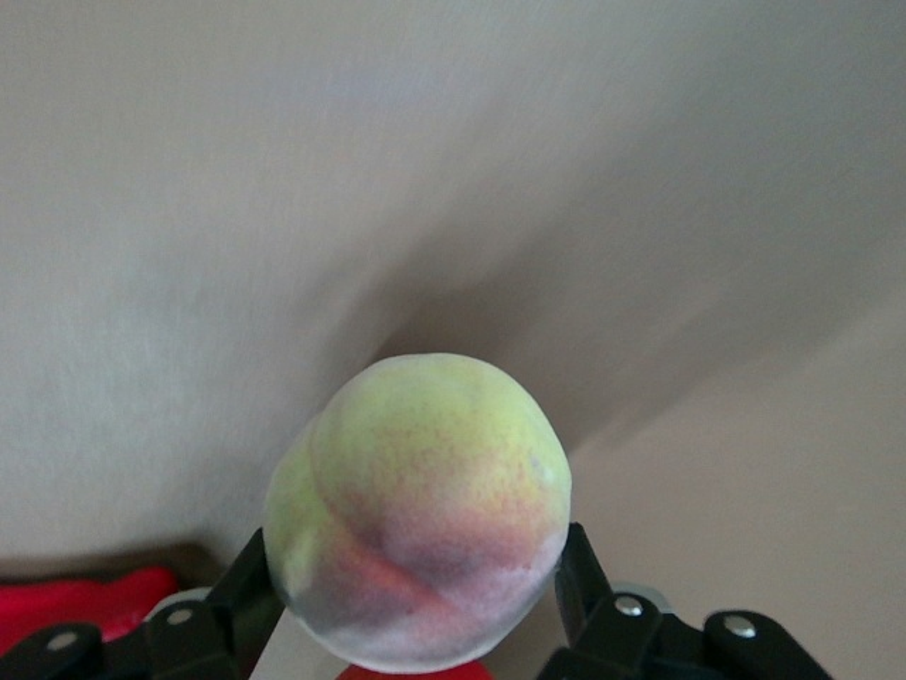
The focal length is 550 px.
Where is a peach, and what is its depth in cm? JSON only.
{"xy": [416, 506], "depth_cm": 12.0}
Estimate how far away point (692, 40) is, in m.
0.15
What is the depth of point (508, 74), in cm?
14.9
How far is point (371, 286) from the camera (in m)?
0.17
